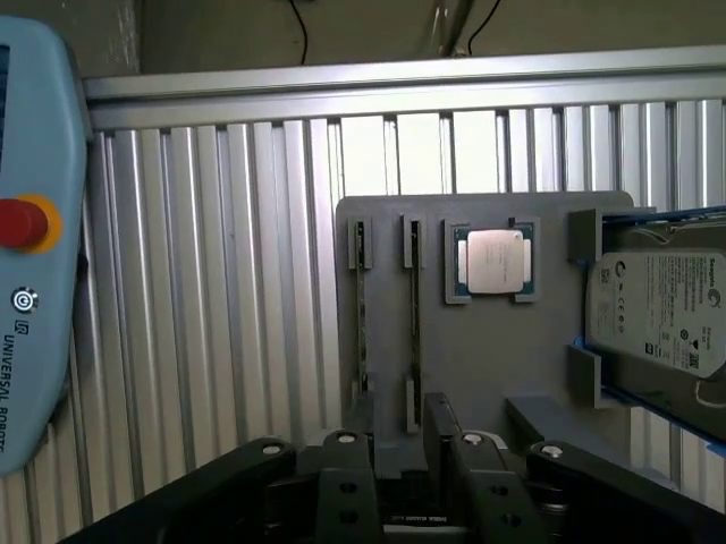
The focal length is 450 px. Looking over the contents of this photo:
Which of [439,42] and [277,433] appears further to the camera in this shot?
[439,42]

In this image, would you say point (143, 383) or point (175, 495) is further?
point (143, 383)

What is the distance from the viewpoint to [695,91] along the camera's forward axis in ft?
1.03

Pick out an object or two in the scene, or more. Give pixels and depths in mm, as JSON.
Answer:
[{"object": "grey holder", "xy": [477, 362], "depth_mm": 315}, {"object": "slatted worktop", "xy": [227, 285], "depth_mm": 324}, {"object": "processor", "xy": [496, 261], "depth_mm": 298}, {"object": "ram", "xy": [413, 330], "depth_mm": 308}, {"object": "hard drive", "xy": [665, 319], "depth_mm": 228}]

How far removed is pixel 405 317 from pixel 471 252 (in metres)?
0.06

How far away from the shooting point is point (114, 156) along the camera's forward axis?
320mm

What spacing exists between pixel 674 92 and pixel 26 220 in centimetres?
43.6

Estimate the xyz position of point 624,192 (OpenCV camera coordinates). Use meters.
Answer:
(0.184, -0.060, 0.311)

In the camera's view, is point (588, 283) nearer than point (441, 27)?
Yes

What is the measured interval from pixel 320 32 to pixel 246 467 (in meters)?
1.26

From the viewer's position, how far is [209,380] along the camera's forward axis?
324 millimetres

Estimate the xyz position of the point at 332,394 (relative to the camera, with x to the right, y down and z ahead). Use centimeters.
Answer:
(-2.1, 8.5, 32.4)

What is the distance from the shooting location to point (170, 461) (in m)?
0.33

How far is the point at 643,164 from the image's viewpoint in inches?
12.56

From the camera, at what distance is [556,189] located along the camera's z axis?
0.32 metres

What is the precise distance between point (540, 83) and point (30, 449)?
0.43m

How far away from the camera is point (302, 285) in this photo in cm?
32.2

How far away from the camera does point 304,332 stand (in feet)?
1.06
